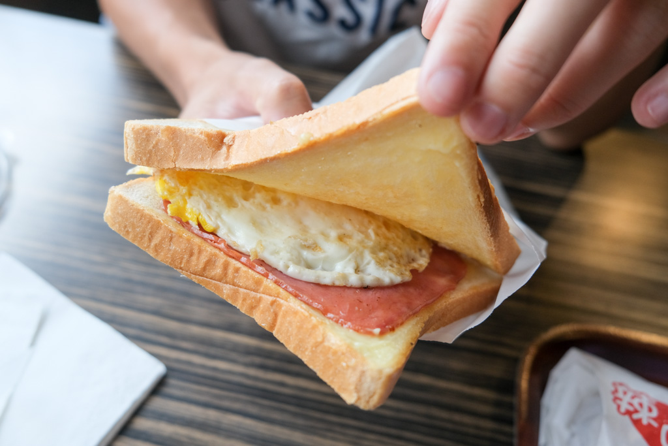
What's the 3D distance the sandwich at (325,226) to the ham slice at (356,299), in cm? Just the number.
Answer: 2.7
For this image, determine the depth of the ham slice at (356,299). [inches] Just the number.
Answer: 6.8
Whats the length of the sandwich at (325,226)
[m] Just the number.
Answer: 0.130
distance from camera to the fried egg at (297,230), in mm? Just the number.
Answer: 180
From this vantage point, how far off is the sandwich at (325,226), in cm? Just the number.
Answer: 18.2
